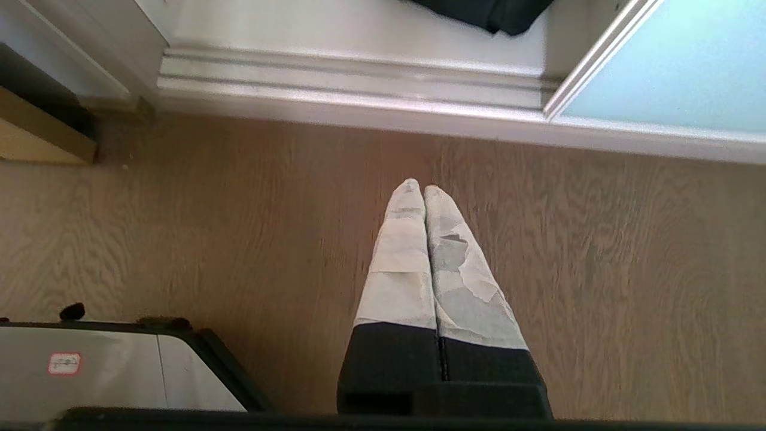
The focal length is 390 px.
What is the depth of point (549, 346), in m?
0.64
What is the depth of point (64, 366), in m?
0.39
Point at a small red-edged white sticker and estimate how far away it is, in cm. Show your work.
Location: (64, 361)
Opposite edges: (48, 363), (79, 363)
Span in pixels = 79 - 48 = 31 px
Real span: about 3.1 cm
Distance = focal length * real span / span in pixels = 390 * 3.1 / 31 = 39.0 cm
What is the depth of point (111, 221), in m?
0.68
